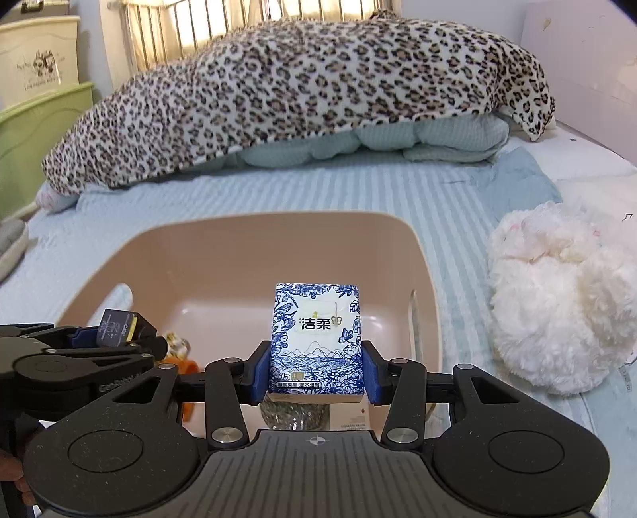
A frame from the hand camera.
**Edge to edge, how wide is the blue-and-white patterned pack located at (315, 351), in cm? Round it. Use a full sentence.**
The width of the blue-and-white patterned pack located at (315, 351) is 4cm.

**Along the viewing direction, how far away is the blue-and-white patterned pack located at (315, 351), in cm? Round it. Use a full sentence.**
The blue-and-white patterned pack located at (315, 351) lies at roughly 13cm from the camera.

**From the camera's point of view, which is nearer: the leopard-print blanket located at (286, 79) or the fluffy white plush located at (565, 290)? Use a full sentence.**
The leopard-print blanket located at (286, 79) and the fluffy white plush located at (565, 290) differ in depth, and the closer of them is the fluffy white plush.

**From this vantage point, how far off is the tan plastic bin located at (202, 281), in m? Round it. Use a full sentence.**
From where the picture was taken, the tan plastic bin located at (202, 281) is about 0.33m away.

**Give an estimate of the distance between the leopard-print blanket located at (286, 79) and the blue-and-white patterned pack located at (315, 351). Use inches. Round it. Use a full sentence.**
Between the leopard-print blanket located at (286, 79) and the blue-and-white patterned pack located at (315, 351), the distance is 24in.

